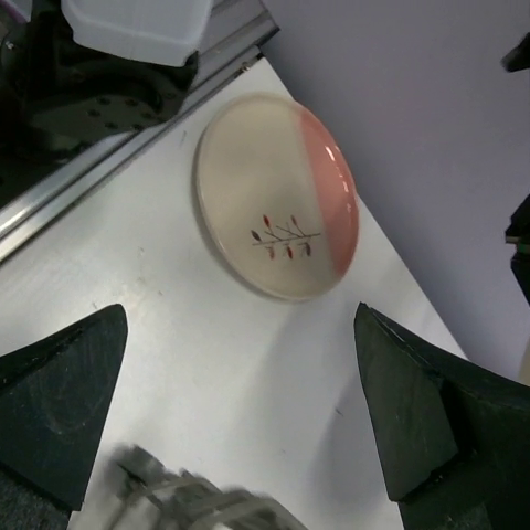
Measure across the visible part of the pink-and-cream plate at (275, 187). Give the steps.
Actual size ≈ 20.8 cm
Opposite edges: (231, 103), (325, 292)
Size in the image = sqrt((325 - 231)^2 + (292 - 103)^2) = 211 px
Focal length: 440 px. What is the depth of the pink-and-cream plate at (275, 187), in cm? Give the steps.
Distance = focal length * actual size / size in the image = 440 * 20.8 / 211 = 43.4 cm
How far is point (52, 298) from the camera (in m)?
0.289
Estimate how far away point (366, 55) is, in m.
0.450
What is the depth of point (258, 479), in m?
0.364
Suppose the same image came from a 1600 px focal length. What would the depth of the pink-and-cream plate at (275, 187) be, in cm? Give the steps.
Distance = focal length * actual size / size in the image = 1600 * 20.8 / 211 = 157.7 cm
